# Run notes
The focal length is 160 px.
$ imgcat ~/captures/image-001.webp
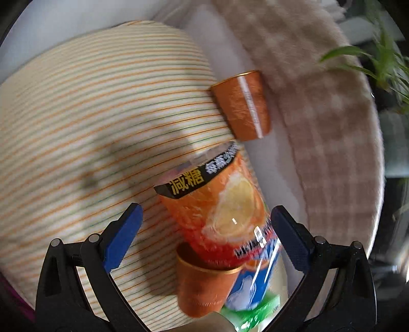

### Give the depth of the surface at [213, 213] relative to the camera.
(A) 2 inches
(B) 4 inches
B

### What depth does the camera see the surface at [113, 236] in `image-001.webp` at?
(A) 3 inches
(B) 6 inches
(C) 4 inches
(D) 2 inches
A

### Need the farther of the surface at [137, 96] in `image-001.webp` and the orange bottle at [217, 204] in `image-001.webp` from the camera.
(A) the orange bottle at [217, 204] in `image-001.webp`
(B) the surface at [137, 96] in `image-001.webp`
B

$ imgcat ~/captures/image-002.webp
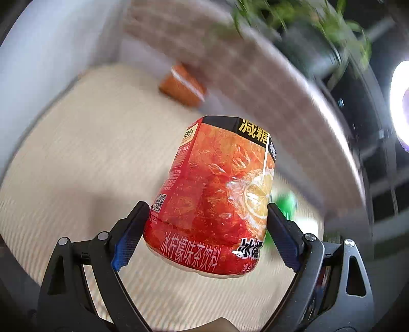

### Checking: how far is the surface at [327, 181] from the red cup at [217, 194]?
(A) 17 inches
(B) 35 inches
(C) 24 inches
A

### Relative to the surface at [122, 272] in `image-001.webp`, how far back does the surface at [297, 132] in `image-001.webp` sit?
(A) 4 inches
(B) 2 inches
B

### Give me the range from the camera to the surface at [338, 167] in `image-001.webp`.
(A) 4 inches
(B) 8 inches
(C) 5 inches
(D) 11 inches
C

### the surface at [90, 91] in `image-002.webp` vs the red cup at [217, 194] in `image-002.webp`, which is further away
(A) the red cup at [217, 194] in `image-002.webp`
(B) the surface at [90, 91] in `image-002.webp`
B

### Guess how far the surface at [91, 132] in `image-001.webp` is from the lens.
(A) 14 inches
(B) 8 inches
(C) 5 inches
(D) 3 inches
C

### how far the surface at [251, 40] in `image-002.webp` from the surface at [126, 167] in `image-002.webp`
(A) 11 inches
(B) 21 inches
A

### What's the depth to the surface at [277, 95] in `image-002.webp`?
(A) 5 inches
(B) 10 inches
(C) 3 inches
B

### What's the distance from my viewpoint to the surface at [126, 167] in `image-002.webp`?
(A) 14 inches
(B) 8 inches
B

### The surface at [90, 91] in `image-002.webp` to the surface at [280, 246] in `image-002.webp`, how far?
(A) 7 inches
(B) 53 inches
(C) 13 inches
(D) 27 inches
C

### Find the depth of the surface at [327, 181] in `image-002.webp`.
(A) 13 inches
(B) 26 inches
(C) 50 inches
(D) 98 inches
A

